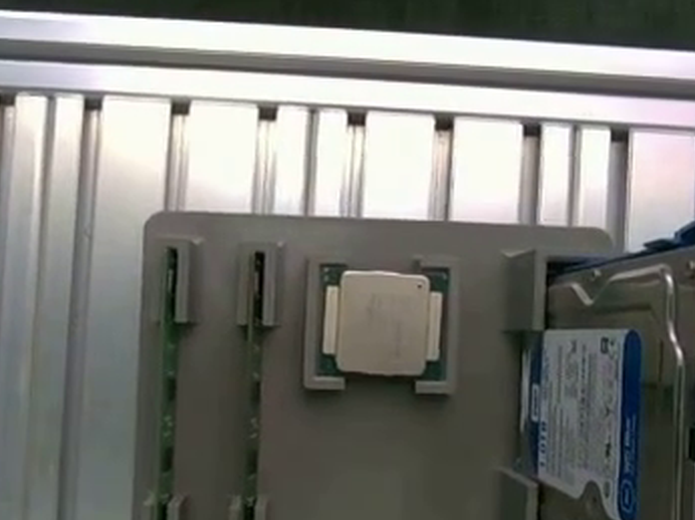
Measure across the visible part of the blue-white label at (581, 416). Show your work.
Real size ≈ 5.7 cm
Endpoints: (580, 493), (584, 329)
Size in pixels = √((584 - 580)² + (493 - 329)²) = 164 px
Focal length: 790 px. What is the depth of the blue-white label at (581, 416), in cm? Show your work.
Distance from the camera = focal length × real size / size in pixels = 790 × 5.7 / 164 = 27.5 cm
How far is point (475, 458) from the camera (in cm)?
34.7
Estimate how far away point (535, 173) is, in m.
0.36
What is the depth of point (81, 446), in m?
0.35
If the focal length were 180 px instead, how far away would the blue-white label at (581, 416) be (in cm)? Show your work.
Distance from the camera = focal length × real size / size in pixels = 180 × 5.7 / 164 = 6.3 cm
